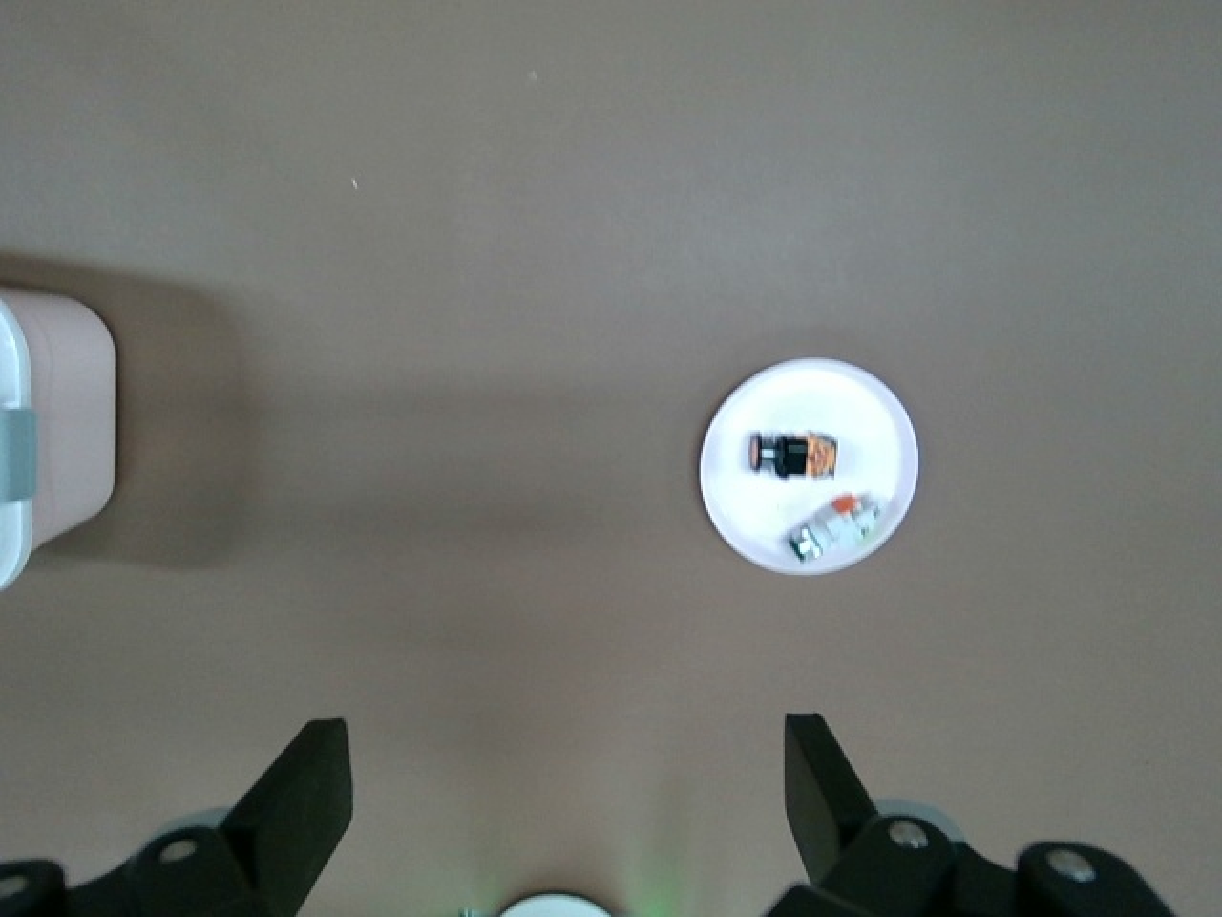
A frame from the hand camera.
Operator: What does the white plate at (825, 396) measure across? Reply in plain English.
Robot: 7.2 inches
